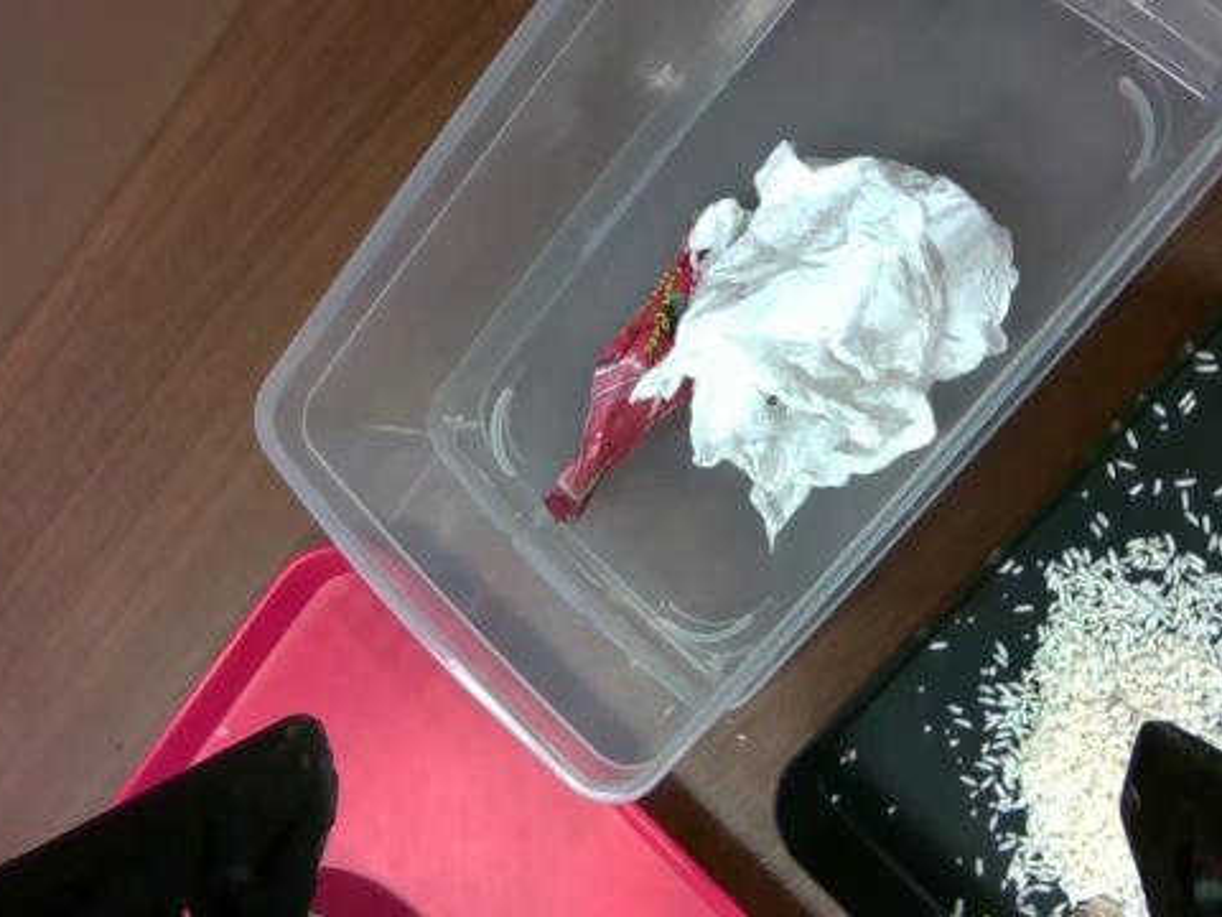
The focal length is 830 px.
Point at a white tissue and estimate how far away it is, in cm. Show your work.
Pixel: (846, 309)
Edges: (693, 445), (960, 190)
Apparent size = sqrt((960 - 693)^2 + (445 - 190)^2) = 369 px
Actual size ≈ 13.1 cm
Depth = focal length * actual size / apparent size = 830 * 13.1 / 369 = 29.5 cm
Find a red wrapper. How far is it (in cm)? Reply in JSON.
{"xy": [625, 419], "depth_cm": 32.8}
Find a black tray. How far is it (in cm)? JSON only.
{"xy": [884, 839], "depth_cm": 31.3}
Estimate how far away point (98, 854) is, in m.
0.062
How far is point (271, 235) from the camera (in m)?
0.407
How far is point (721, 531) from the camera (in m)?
0.332
